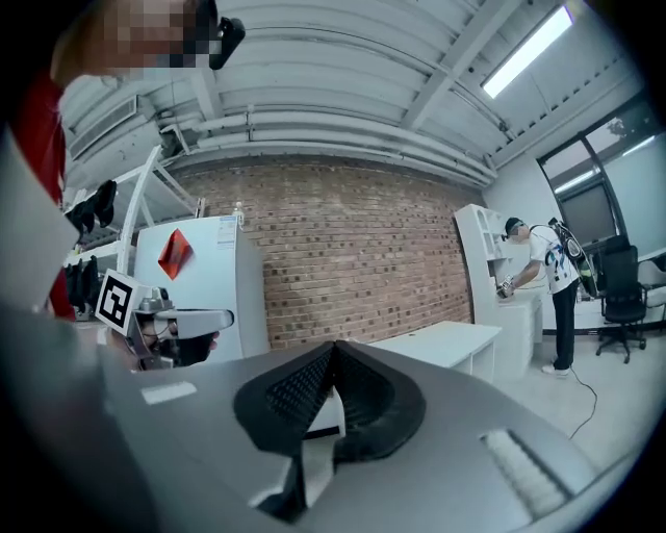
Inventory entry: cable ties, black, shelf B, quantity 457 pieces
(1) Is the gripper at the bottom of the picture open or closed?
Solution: It looks closed, or nearly so.
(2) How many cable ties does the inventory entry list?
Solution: The entry lists 457 pieces.
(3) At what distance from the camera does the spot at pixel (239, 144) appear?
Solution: approx. 1.04 meters
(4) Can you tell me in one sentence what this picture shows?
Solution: A wide-angle view from a gripper shows a room with a brick wall, white furniture, a person in red close by on the left, and another person in a white top and dark trousers standing at white furniture on the right.
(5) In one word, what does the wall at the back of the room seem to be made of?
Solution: Brick
